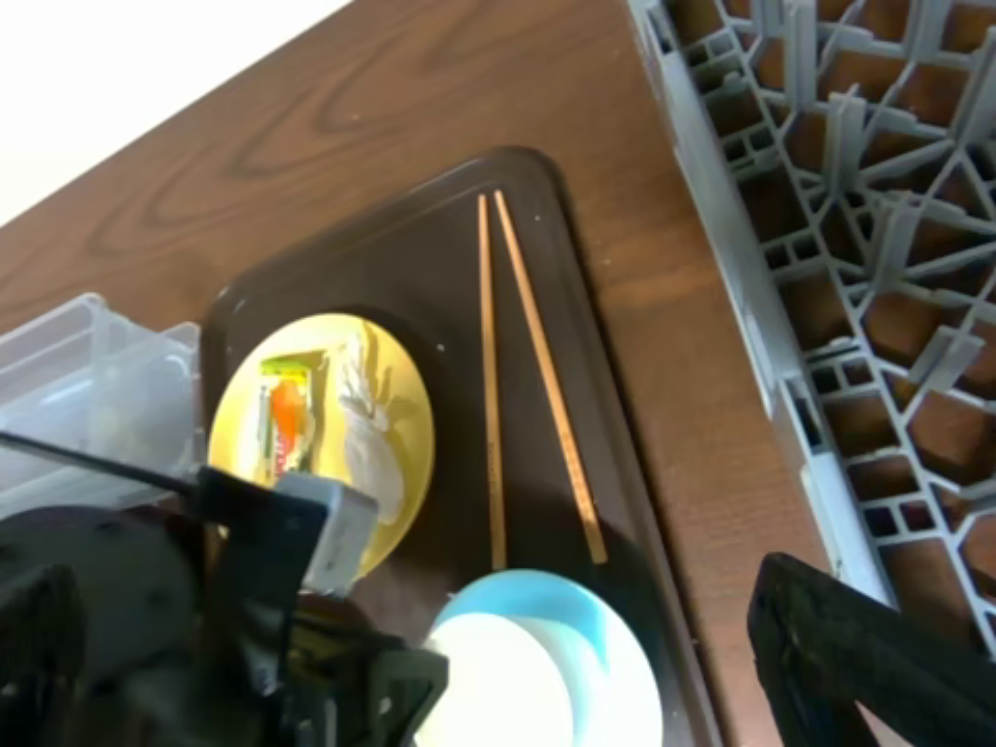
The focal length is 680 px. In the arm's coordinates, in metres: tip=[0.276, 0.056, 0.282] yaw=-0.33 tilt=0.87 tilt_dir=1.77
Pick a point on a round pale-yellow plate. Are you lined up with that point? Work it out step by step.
Round pale-yellow plate: pixel (316, 333)
Where the gripper would land, going straight down: (704, 587)
Error right in the image ≈ -0.233 m
Error up in the image ≈ 0.167 m
Image right, in the arm's axes = (cos(yaw), sin(yaw)) = (cos(-0.33), sin(-0.33)) = (0.946, -0.324)
Image up, in the arm's axes = (-sin(yaw), cos(yaw)) = (0.324, 0.946)
Move = error right × image right + error up × image up = -0.233 × (0.946, -0.324) + 0.167 × (0.324, 0.946) = (-0.166, 0.233) m
New position = tip + move = (0.276, 0.056) + (-0.166, 0.233) = (0.110, 0.289) m
Distance to move = √((-0.166)² + 0.233²) = 0.286 m
Lined up (within 0.02 m)? 0.286 ≥ 0.02, so no
